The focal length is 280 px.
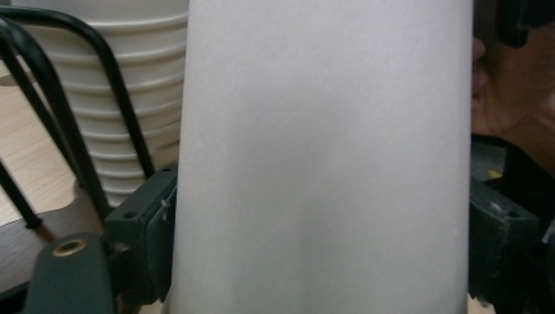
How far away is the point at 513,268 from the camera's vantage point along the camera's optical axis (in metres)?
0.060

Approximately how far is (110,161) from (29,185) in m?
0.107

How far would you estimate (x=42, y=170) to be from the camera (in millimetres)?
224

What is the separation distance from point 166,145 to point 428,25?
0.146m

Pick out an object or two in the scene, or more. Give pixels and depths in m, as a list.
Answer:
- cup (321, 157): 0.058 m

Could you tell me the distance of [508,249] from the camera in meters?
0.059

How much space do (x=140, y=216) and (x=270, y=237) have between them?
29 mm

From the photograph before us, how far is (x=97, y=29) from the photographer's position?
118mm

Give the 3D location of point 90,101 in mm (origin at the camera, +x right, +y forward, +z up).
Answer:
(-91, 138, 27)

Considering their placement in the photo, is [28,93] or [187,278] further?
[28,93]

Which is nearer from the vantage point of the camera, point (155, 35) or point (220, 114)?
point (220, 114)

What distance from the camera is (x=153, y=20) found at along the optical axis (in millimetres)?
127

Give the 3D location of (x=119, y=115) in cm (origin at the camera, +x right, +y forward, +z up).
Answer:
(-7.9, 14.2, 2.1)

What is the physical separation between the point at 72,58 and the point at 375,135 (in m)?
0.134

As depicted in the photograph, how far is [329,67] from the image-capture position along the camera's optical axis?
0.057 meters

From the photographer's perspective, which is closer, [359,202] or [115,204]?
[359,202]

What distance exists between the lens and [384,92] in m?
0.056

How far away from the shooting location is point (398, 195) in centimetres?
5.6
